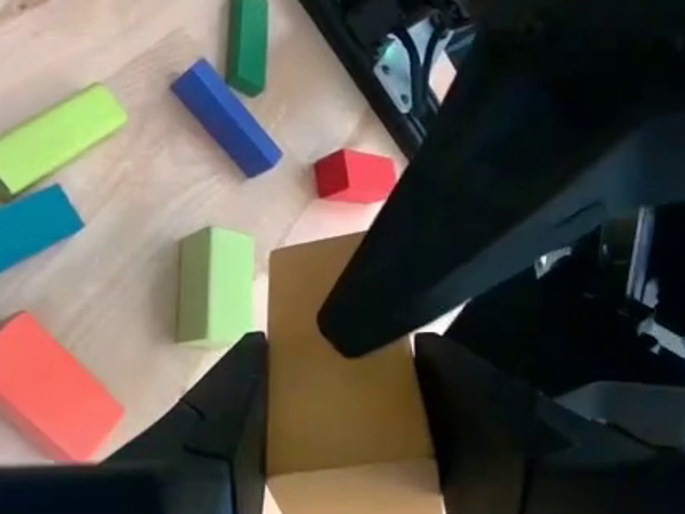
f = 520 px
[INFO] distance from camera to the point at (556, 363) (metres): 0.134
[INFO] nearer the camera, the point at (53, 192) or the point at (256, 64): point at (53, 192)
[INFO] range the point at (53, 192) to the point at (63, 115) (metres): 0.039
